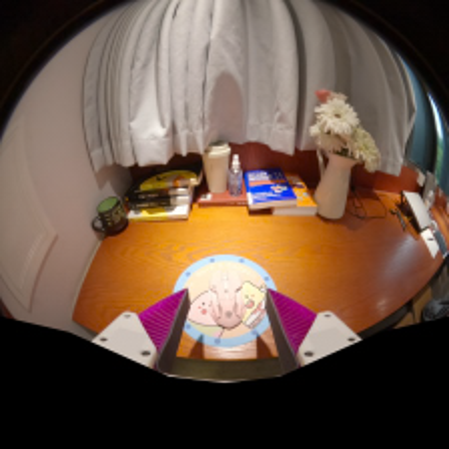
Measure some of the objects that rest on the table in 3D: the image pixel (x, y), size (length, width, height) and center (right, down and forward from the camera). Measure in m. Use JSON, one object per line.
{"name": "round cartoon placemat", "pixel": [227, 293], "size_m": [0.210, 0.206, 0.046], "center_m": [-0.007, 0.133, 0.327]}

